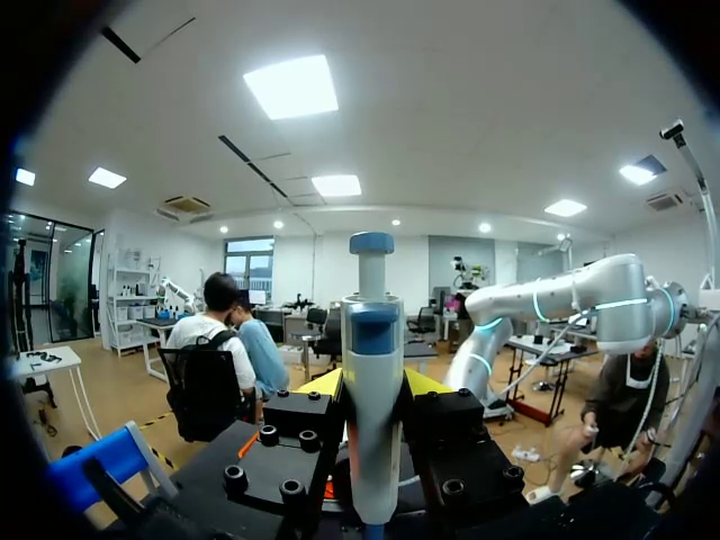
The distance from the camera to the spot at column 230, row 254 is 5.44 metres.
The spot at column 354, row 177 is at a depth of 2.78 metres.
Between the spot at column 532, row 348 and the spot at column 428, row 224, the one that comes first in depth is the spot at column 532, row 348.
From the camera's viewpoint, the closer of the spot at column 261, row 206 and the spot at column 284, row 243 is the spot at column 261, row 206.
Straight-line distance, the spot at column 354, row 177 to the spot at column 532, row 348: 2.75 metres.
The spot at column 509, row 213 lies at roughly 3.71 metres from the camera.
